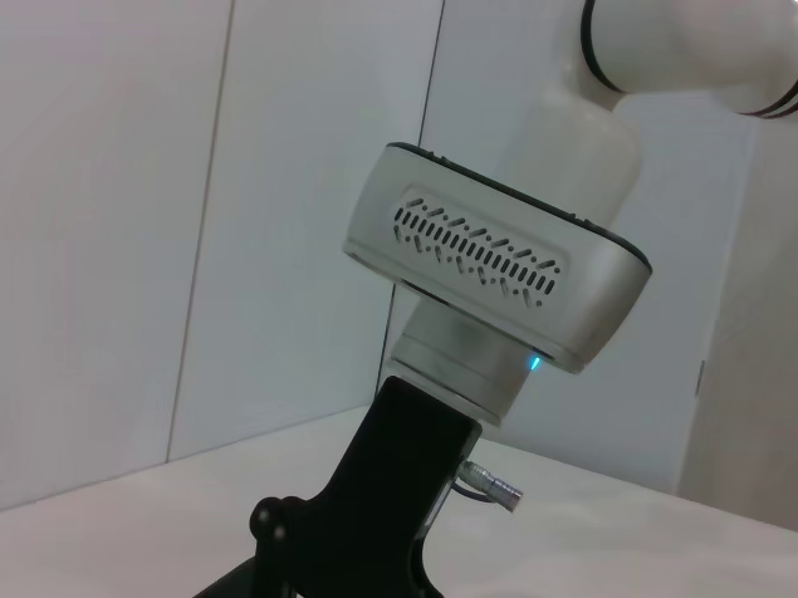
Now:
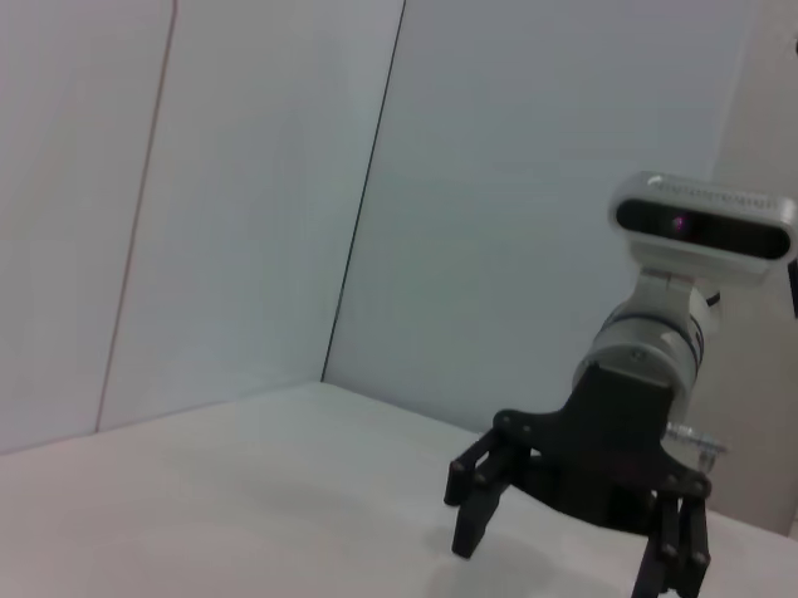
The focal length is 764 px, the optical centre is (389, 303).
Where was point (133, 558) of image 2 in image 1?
[207, 577]
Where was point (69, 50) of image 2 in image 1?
[132, 118]
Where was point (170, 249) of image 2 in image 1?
[227, 289]
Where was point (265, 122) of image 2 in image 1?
[310, 165]
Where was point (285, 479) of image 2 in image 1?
hidden
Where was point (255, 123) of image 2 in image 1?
[300, 167]
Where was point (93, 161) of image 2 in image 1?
[156, 215]
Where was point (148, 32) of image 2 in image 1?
[201, 94]
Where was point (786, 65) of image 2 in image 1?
out of view
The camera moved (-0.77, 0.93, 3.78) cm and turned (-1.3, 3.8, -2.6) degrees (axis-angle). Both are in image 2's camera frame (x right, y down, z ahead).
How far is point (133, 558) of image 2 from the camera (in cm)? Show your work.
In image 1: (207, 577)
Lens distortion: small
With the camera's turn undone = (207, 577) rotated by (1.3, -3.8, 2.6) degrees = (142, 553)
Parallax in x = 142 - 133 = 9 px, too small to triangulate
Depth by eye ~ 46.2 cm
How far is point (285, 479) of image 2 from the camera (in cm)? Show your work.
In image 1: hidden, so can't triangulate
Depth by eye ~ 63.6 cm
